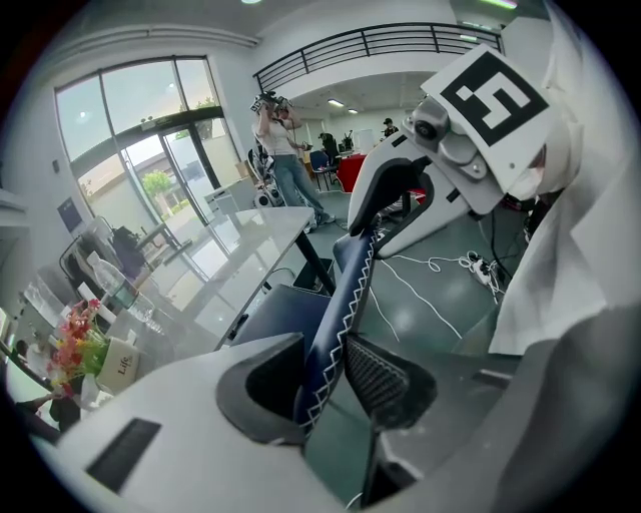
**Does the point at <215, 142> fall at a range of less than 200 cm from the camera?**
no

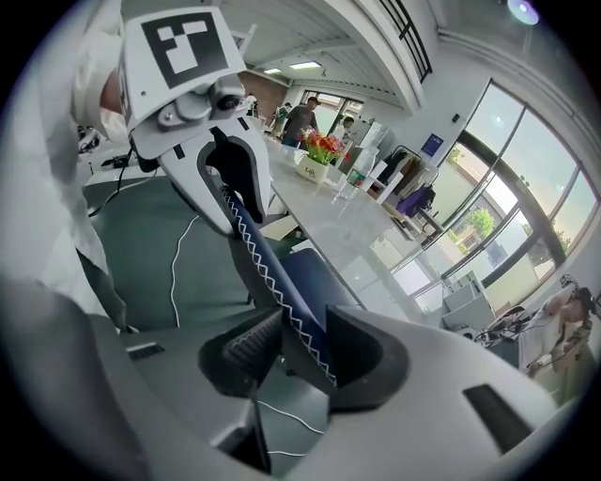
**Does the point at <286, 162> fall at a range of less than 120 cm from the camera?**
yes

